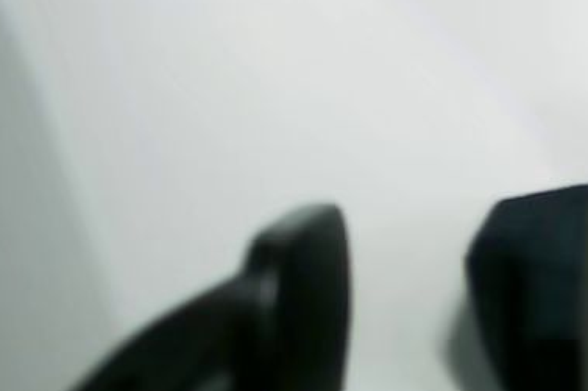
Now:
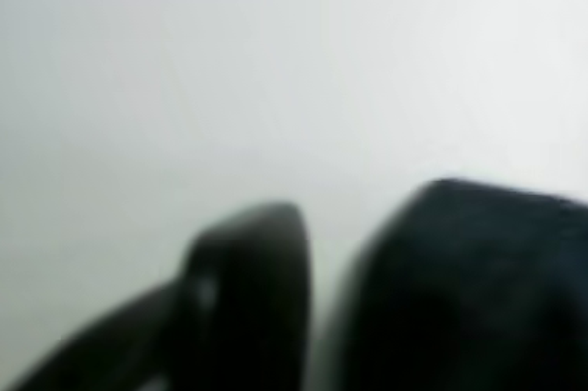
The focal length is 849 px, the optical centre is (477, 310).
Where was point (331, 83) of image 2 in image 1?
[433, 264]
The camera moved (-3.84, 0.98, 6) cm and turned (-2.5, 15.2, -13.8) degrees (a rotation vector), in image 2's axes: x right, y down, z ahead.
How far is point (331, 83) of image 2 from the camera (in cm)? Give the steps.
Match in image 1: (433, 264)
Lens distortion: small
Corrected for the turn = (433, 264) rotated by (2.5, -15.2, 13.8) degrees = (218, 186)
Disparity in x = 218 - 331 = -113 px
Pixels from centre = 218 - 477 = -259 px
Depth = (focal length × move right - pixels from centre × move ahead) / disparity = (849 × (-3.84) - (-259) × 6) / (-113) = (-3260.16 - (-1554)) / (-113) = -1706.16 / (-113) = 15.1 cm
